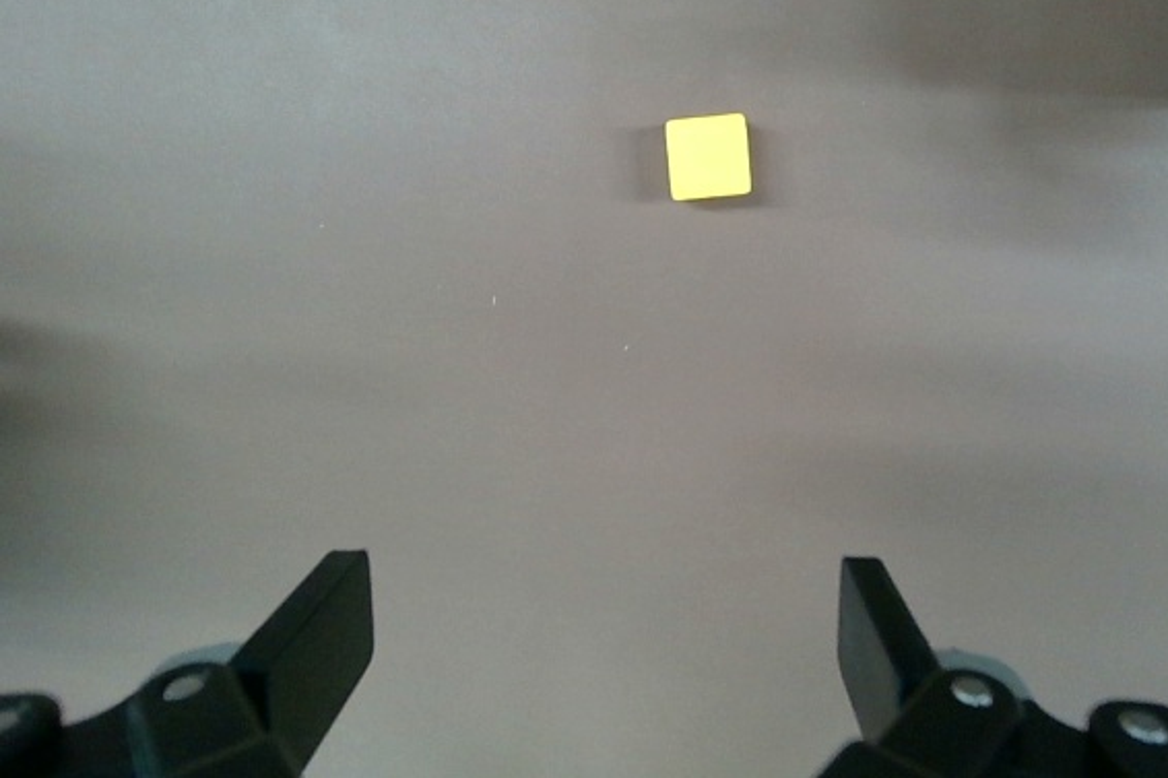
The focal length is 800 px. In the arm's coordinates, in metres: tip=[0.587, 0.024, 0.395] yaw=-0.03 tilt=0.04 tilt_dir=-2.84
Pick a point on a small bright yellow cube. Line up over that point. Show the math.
Small bright yellow cube: at (708, 147)
Going straight down, the gripper lands at: (664, 298)
Error right in the image ≈ 0.030 m
Error up in the image ≈ 0.101 m
Image right, in the arm's axes = (cos(yaw), sin(yaw)) = (cos(-0.03), sin(-0.03)) = (1.000, -0.030)
Image up, in the arm's axes = (-sin(yaw), cos(yaw)) = (0.030, 1.000)
Move = error right × image right + error up × image up = 0.030 × (1.000, -0.030) + 0.101 × (0.030, 1.000) = (0.033, 0.100) m
Target = tip + move = (0.587, 0.024) + (0.033, 0.100) = (0.620, 0.124) m
Distance to move = √(0.033² + 0.100²) = 0.105 m
Lined up already (within 0.02 m)? 0.105 ≥ 0.02, so no
